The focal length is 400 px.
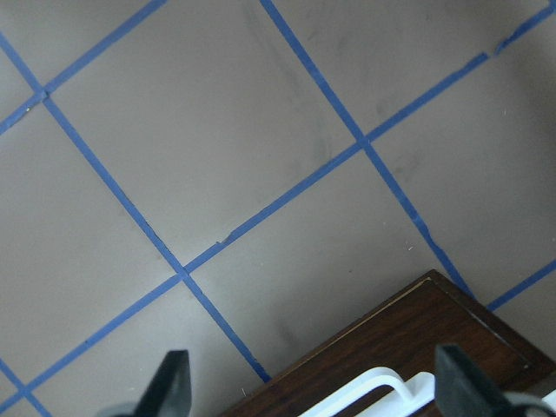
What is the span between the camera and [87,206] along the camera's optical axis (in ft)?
1.43

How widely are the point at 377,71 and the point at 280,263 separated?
0.23 meters

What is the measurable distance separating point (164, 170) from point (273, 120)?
128 millimetres

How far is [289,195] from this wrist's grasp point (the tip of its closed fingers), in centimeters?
28.6

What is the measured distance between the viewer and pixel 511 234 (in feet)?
1.46

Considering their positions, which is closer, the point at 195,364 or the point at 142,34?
the point at 142,34

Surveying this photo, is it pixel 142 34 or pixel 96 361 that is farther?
pixel 96 361

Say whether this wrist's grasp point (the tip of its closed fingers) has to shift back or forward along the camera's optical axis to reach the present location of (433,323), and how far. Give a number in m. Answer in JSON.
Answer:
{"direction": "forward", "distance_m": 0.204}

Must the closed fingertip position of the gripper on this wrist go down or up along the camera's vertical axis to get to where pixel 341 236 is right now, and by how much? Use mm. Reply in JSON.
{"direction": "up", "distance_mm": 26}

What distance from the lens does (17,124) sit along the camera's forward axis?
0.42 meters

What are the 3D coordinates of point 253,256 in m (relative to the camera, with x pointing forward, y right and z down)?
(0.447, -0.033, 0.056)

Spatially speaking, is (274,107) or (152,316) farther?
(152,316)

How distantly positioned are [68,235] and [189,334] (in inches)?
6.84

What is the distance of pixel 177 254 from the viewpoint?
1.462 ft

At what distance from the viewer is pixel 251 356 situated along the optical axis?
0.46 meters

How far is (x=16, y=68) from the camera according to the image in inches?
16.30

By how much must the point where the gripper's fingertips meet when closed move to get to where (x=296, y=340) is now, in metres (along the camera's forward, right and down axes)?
(0.302, 0.005, 0.094)

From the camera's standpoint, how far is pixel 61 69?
0.41 metres

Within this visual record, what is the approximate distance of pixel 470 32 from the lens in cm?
41.2

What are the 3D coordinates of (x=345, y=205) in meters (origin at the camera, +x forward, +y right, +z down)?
(0.439, 0.068, -0.001)

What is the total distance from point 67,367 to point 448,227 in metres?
0.47

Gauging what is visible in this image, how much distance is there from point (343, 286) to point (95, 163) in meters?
0.30

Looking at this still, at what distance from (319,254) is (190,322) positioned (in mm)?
166

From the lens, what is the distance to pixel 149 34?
41.0 cm

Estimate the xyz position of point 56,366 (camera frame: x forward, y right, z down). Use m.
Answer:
(0.465, -0.263, 0.187)
